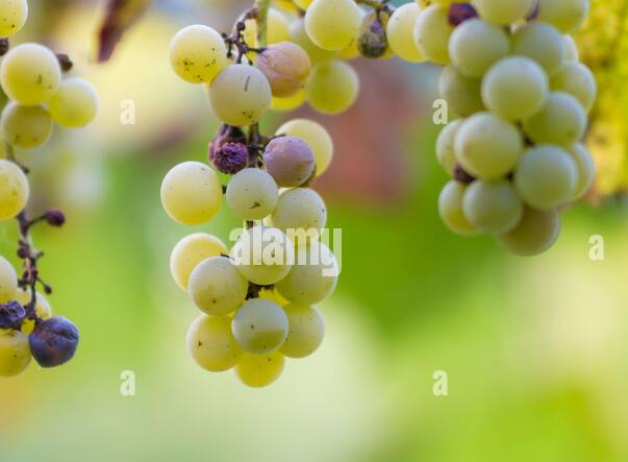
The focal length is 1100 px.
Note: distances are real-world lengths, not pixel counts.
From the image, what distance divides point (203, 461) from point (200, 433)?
0.23 metres

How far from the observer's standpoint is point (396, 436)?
1.27m

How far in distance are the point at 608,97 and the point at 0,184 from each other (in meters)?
0.22

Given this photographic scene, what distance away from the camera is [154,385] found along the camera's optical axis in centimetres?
272

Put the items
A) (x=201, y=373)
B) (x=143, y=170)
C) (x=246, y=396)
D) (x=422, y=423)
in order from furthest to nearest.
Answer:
(x=246, y=396) → (x=201, y=373) → (x=422, y=423) → (x=143, y=170)

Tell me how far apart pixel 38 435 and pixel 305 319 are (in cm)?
467

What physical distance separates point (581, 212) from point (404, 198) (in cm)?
22

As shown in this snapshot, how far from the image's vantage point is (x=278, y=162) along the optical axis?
0.27 m

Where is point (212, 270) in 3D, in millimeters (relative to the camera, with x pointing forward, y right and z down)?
(265, -24, 10)

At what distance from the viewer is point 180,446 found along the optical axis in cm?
622

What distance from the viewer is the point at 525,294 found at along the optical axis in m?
1.16

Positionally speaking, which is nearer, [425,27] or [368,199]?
[425,27]

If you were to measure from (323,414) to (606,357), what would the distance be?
12.6ft

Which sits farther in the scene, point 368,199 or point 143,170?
point 143,170

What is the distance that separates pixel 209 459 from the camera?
6.24 metres

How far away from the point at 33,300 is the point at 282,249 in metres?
0.07

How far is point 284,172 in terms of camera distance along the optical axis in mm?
266

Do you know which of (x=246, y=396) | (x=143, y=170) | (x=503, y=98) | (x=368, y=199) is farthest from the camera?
(x=246, y=396)

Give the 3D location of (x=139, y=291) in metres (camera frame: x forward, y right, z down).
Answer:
(1.11, -0.18, 0.06)

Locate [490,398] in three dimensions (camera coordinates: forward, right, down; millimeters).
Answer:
(1173, 188, 180)

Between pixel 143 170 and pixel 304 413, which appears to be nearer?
pixel 143 170

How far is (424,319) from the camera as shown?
1.04 meters

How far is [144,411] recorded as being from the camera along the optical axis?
18.4 ft
